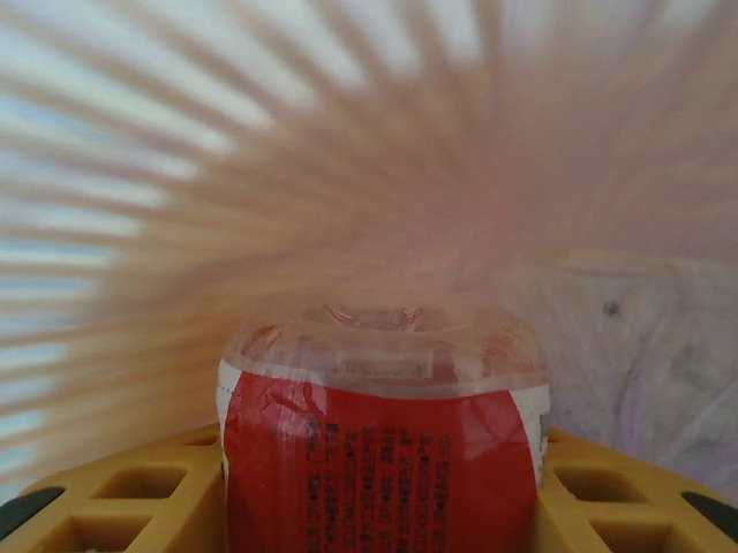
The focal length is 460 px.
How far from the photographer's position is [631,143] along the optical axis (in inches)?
8.15

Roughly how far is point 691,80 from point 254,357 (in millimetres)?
227

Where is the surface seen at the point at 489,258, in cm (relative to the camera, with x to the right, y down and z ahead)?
(6.3, -0.8, 23.4)

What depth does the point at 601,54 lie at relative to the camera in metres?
0.211

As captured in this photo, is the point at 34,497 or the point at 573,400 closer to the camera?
the point at 34,497

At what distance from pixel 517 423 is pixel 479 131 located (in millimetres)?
196

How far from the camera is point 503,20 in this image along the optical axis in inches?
8.93

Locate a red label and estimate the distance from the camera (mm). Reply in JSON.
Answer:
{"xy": [383, 449], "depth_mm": 64}

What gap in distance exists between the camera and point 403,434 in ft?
0.209

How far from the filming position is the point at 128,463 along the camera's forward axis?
71mm

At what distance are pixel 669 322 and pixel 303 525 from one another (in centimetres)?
19.7

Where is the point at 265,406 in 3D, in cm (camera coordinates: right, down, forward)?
(-1.5, 1.9, 6.6)

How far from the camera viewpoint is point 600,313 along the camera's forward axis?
0.214 meters

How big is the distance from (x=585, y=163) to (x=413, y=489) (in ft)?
0.649

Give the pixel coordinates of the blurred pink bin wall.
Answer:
[346,173]

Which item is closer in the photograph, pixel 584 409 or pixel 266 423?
pixel 266 423

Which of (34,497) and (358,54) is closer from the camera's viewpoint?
(34,497)

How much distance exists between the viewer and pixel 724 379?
0.634 feet

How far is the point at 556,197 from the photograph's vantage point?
0.722ft
